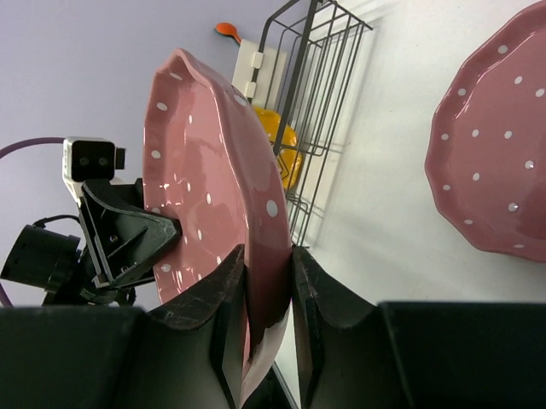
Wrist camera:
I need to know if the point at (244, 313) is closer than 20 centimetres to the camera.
Yep
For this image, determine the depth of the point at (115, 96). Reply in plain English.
Depth: 69.1 centimetres.
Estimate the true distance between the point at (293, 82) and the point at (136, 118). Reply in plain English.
My estimate is 40.3 centimetres.
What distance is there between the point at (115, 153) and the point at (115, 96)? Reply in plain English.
The distance is about 41.6 centimetres.
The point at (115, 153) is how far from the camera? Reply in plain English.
Close to 34.7 centimetres.
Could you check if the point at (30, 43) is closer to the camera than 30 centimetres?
Nope
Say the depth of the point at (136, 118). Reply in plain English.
Depth: 71.1 centimetres.
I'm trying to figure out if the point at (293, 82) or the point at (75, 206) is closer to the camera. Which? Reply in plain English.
It looks like the point at (293, 82) is nearer.
